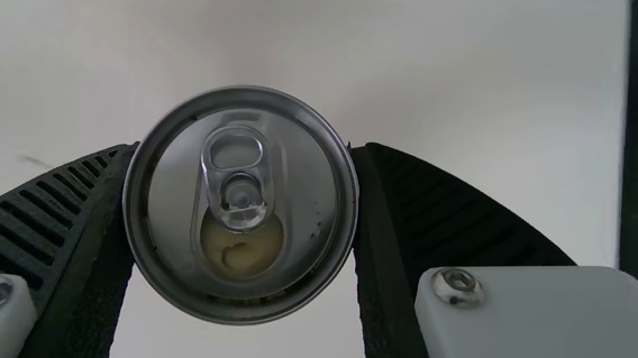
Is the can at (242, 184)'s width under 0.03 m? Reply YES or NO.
NO
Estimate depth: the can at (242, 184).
96 mm
